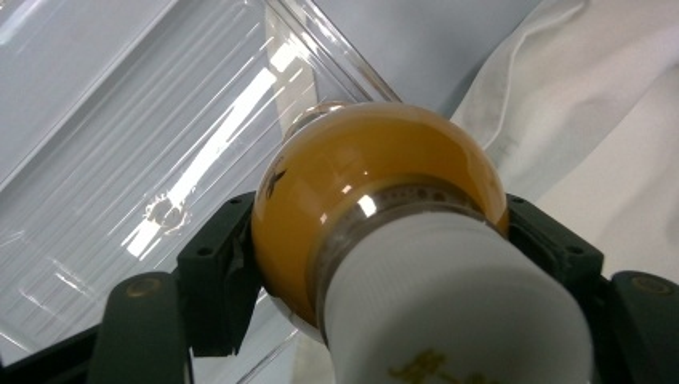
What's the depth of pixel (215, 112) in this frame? Depth: 20.0 centimetres.
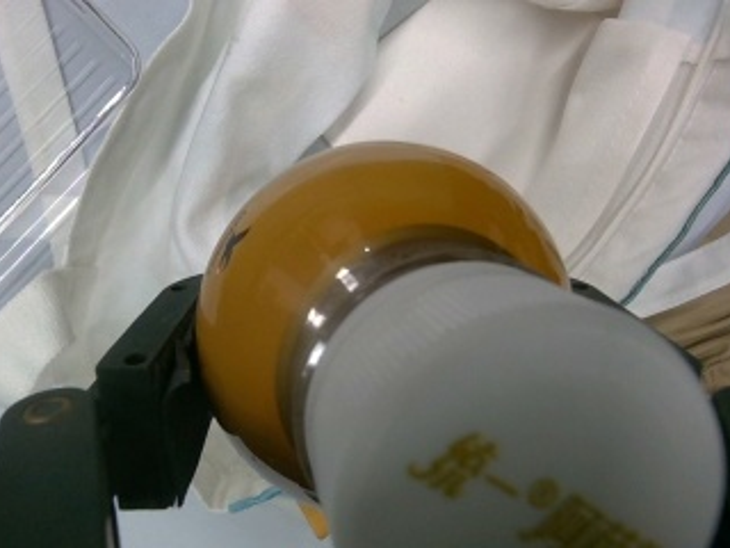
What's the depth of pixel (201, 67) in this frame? Depth: 19.2 centimetres.
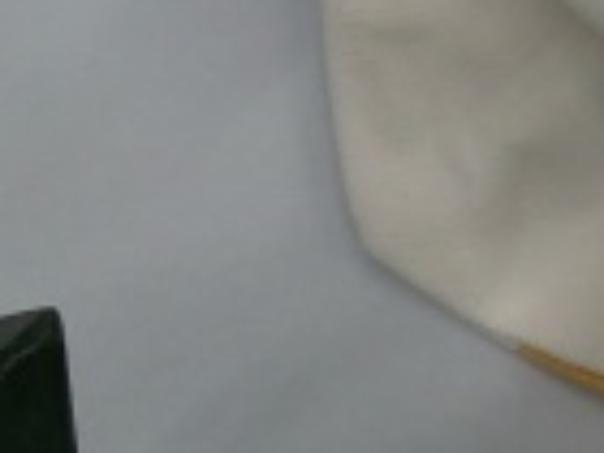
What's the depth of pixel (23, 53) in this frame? Depth: 16.9 centimetres.
